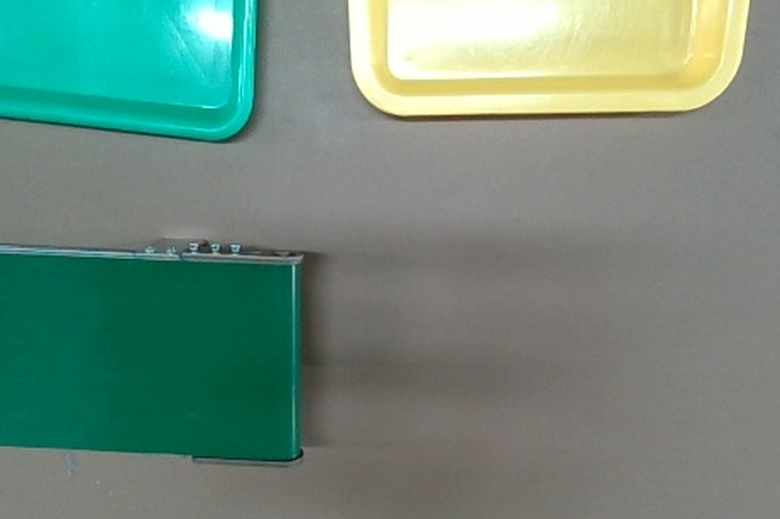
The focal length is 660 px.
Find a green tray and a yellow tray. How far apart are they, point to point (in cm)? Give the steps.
Green tray: at (83, 26), depth ~ 46.3 cm
Yellow tray: at (476, 19), depth ~ 45.6 cm
Gap across the image ~ 27.9 cm
Depth gap = 46.3 - 45.6 = 0.7 cm
Distance = sqrt(gap across the image**2 + depth gap**2) = sqrt(27.9**2 + 0.7**2) = 27.9 cm
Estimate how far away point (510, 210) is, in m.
0.497
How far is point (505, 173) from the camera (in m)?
0.489
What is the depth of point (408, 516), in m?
0.581
